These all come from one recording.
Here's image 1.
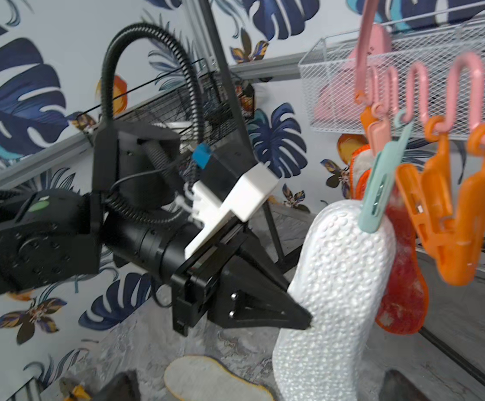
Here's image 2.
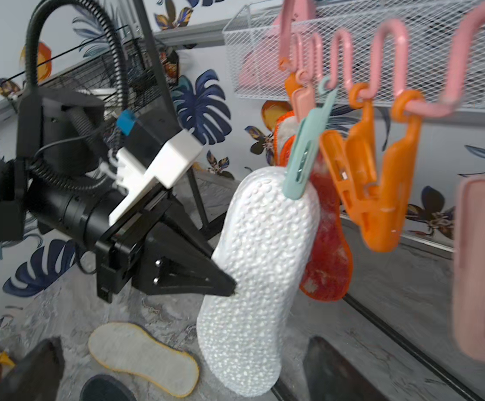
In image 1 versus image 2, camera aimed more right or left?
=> Left
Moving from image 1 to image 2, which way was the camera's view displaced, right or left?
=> Right
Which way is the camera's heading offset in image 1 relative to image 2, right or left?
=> Left
